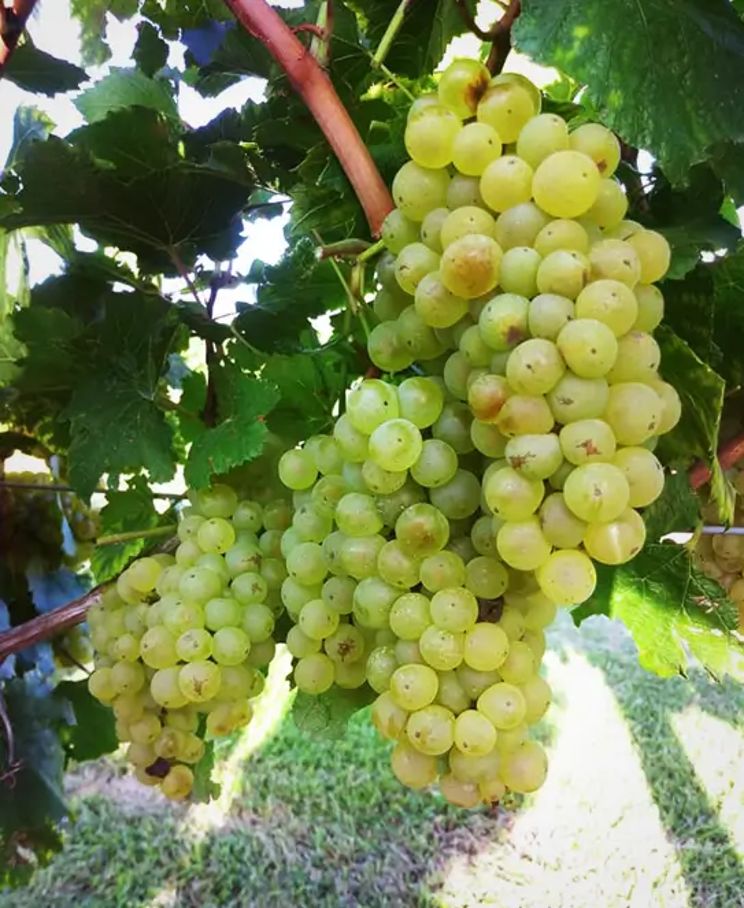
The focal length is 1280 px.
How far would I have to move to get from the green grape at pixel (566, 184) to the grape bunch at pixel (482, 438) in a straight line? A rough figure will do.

6 cm

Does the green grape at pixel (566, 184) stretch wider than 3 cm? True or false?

false

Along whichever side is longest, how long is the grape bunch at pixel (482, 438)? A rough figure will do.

17 cm

